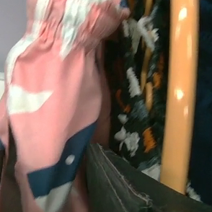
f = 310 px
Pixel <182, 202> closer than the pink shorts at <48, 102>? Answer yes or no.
yes
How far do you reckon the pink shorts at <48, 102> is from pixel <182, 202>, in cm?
7
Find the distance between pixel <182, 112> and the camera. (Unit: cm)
13
